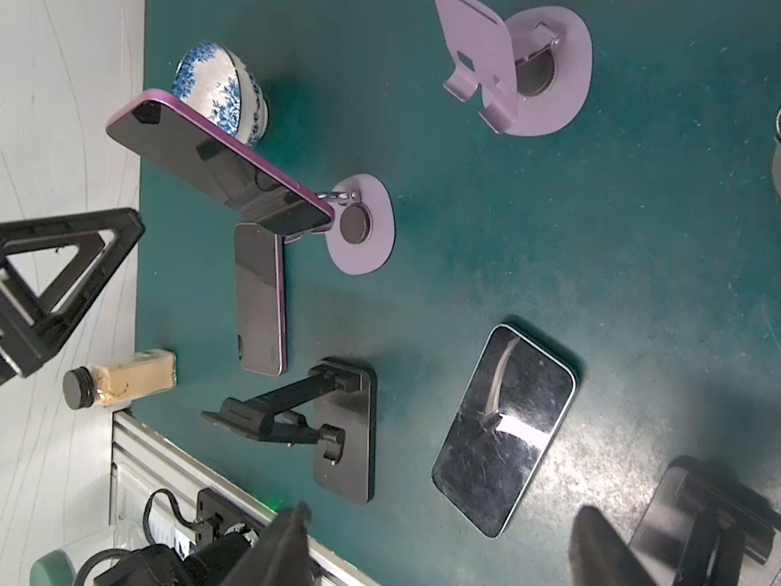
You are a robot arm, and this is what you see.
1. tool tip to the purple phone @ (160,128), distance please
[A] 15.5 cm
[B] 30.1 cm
B
